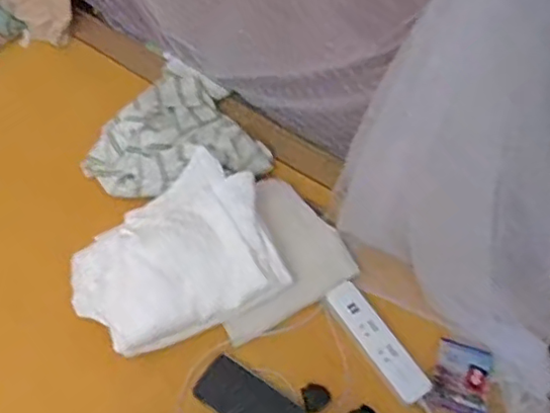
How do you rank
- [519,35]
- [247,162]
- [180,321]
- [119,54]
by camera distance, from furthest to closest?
[119,54] > [247,162] > [180,321] > [519,35]

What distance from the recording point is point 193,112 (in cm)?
100.2

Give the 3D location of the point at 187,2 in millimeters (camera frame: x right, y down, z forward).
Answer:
(-131, -305, 887)

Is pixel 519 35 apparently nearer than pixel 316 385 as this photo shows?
Yes

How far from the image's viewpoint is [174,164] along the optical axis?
0.919 m

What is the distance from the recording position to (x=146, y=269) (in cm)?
80.6

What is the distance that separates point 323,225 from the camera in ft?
2.990

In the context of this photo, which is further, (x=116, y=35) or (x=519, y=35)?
(x=116, y=35)

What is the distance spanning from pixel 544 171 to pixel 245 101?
549 millimetres

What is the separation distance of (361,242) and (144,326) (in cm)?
33.0

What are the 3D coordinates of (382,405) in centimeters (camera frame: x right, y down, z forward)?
(14.2, 26.3, 79.6)

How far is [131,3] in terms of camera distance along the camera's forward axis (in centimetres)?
104.1

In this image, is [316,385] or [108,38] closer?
[316,385]

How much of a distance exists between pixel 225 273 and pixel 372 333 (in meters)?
0.220

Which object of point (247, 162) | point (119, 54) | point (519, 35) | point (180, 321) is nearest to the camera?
point (519, 35)

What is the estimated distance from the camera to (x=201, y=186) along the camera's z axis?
90.0 centimetres

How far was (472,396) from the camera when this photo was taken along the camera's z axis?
818mm

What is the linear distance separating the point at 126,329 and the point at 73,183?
1.629 feet

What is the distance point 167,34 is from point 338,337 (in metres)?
0.589

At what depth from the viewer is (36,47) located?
112.9cm

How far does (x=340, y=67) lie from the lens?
709mm

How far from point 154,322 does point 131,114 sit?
1.170 feet

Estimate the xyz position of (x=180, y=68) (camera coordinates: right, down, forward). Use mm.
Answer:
(-168, -245, 1049)
